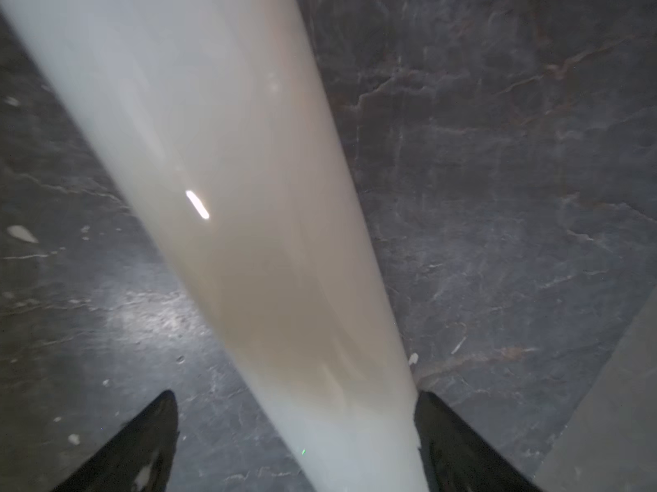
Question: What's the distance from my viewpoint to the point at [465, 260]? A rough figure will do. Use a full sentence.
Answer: The camera is separated from the point at [465, 260] by 17 cm.

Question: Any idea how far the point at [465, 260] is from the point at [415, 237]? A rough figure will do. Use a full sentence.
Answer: The estimated distance from the point at [415, 237] to the point at [465, 260] is 4 cm.

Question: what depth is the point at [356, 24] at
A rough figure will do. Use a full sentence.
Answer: From the viewpoint of this photo, the point at [356, 24] is 11 cm away.

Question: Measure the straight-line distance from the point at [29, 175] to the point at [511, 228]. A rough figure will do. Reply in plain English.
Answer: Straight-line distance, the point at [29, 175] to the point at [511, 228]: 23 cm.

